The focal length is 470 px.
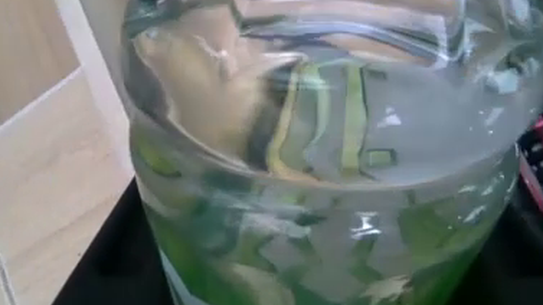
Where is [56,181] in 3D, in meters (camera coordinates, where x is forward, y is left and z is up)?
(0.279, 0.127, -0.017)

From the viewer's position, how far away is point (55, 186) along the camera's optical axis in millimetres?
279

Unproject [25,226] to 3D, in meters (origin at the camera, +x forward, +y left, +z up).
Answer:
(0.292, 0.153, -0.046)

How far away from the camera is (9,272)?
0.981 ft

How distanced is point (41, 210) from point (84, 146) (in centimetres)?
5.1

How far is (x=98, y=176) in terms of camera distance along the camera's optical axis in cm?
26.8

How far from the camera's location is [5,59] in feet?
3.702

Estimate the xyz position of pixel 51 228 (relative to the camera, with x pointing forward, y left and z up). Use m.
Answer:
(0.282, 0.132, -0.045)

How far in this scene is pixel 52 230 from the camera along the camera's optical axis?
11.08 inches

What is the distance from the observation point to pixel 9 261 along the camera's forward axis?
0.299 meters

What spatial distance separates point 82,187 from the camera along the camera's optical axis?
271 millimetres

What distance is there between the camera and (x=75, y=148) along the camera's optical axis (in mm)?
275

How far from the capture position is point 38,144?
0.936 feet
